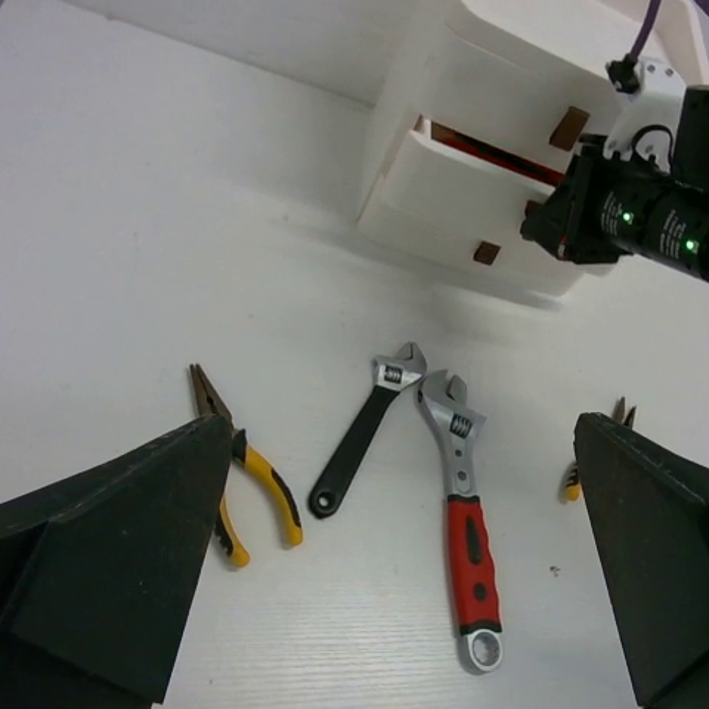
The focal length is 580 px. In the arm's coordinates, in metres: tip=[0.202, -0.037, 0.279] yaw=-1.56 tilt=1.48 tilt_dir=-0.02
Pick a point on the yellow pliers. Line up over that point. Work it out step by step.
Yellow pliers: pixel (228, 535)
Spot straight below the gripper: (243, 619)
Offset right in the image ≈ -0.019 m
Offset up in the image ≈ 0.050 m
Image right, in the arm's axes = (cos(yaw), sin(yaw)) = (cos(-1.56), sin(-1.56)) = (0.011, -1.000)
Image up, in the arm's axes = (-sin(yaw), cos(yaw)) = (1.000, 0.011)
Move = offset right * image right + offset up * image up = -0.019 * (0.011, -1.000) + 0.050 * (1.000, 0.011) = (0.050, 0.020) m
Goal = tip + move = (0.202, -0.037) + (0.050, 0.020) = (0.252, -0.017) m
Distance to move = sqrt(0.050^2 + 0.020^2) = 0.054 m
Lined up already (within 0.02 m)? 0.054 >= 0.02, so no
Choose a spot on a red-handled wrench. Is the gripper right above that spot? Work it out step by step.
Red-handled wrench: pixel (454, 421)
Spot straight below the gripper: (243, 619)
Offset right in the image ≈ 0.155 m
Offset up in the image ≈ 0.174 m
Image right, in the arm's axes = (cos(yaw), sin(yaw)) = (cos(-1.56), sin(-1.56)) = (0.011, -1.000)
Image up, in the arm's axes = (-sin(yaw), cos(yaw)) = (1.000, 0.011)
Move = offset right * image right + offset up * image up = 0.155 * (0.011, -1.000) + 0.174 * (1.000, 0.011) = (0.176, -0.153) m
Goal = tip + move = (0.202, -0.037) + (0.176, -0.153) = (0.378, -0.190) m
Distance to move = sqrt(0.176^2 + (-0.153)^2) = 0.233 m
Lined up (within 0.02 m)? 0.233 >= 0.02, so no
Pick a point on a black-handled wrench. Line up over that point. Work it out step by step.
Black-handled wrench: pixel (401, 370)
Spot straight below the gripper: (243, 619)
Offset right in the image ≈ 0.103 m
Offset up in the image ≈ 0.218 m
Image right, in the arm's axes = (cos(yaw), sin(yaw)) = (cos(-1.56), sin(-1.56)) = (0.011, -1.000)
Image up, in the arm's axes = (-sin(yaw), cos(yaw)) = (1.000, 0.011)
Move = offset right * image right + offset up * image up = 0.103 * (0.011, -1.000) + 0.218 * (1.000, 0.011) = (0.219, -0.101) m
Goal = tip + move = (0.202, -0.037) + (0.219, -0.101) = (0.421, -0.138) m
Distance to move = sqrt(0.219^2 + (-0.101)^2) = 0.241 m
Lined up already (within 0.02 m)? 0.241 >= 0.02, so no
